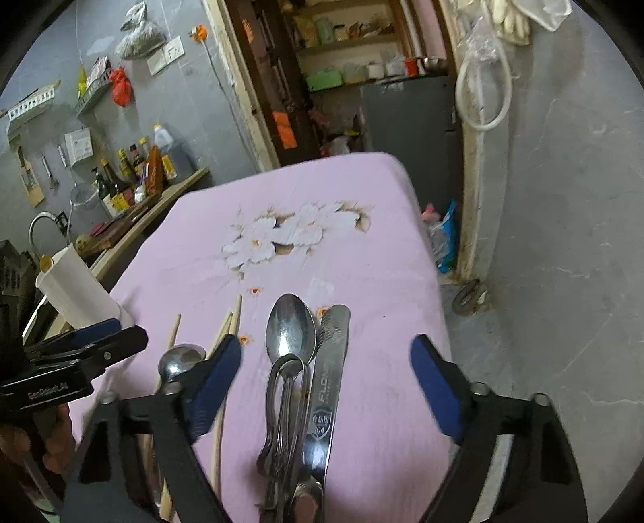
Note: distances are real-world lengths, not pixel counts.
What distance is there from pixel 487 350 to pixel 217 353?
101.6 centimetres

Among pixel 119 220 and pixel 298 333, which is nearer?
pixel 298 333

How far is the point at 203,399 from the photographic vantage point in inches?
2.67

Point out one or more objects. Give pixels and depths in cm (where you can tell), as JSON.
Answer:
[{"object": "long spoon", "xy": [291, 326], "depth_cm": 16.0}, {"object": "sink tap", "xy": [44, 215]}, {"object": "grey floor", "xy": [477, 345], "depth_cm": 81.6}, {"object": "looped metal utensil", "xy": [286, 402], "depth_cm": 13.4}]

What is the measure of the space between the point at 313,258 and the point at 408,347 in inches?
4.92

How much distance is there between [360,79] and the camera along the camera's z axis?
1.418 metres

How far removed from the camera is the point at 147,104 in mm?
602

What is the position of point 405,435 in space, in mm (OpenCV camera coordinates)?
(44, 88, 106)

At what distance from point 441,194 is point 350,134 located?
35.15 inches

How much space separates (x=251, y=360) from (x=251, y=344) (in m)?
0.015

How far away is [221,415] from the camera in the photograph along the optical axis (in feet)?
0.439

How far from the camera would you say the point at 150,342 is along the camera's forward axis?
0.665 feet

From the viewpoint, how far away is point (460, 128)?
651mm

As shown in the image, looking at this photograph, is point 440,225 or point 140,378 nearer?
point 140,378

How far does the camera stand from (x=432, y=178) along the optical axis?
3.528ft

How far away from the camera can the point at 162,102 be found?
60.3cm

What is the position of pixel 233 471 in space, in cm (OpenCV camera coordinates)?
(-5.4, 11.9, 10.4)
